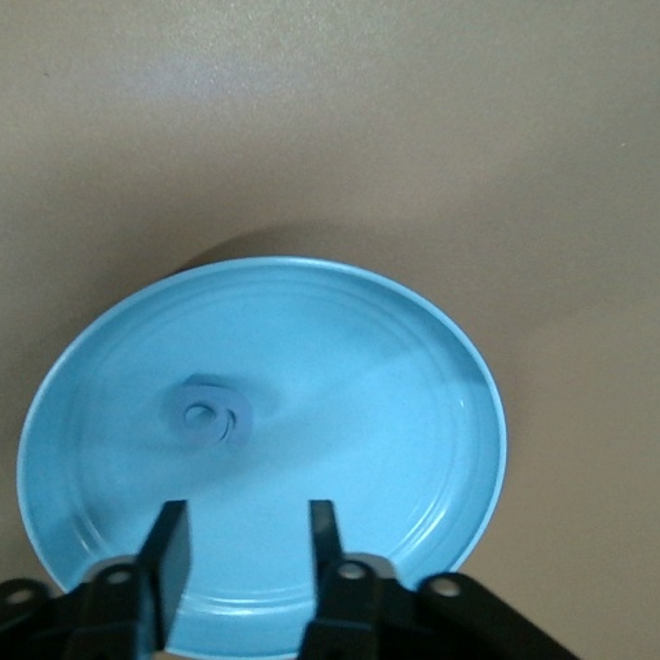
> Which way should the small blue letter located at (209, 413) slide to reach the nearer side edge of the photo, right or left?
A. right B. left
B. left
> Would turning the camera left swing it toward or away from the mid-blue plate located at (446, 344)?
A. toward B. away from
B. away from
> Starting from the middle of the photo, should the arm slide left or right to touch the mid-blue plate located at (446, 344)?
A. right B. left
A. right
